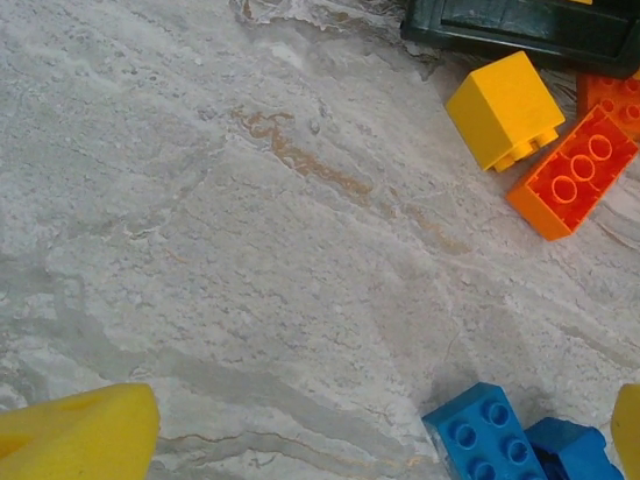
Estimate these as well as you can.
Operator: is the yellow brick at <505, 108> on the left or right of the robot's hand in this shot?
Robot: right
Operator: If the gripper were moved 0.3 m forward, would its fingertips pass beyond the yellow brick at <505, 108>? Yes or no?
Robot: yes
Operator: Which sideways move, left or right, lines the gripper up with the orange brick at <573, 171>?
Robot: right
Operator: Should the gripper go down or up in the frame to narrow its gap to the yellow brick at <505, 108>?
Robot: up
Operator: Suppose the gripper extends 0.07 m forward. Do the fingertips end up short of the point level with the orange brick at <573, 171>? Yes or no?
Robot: yes
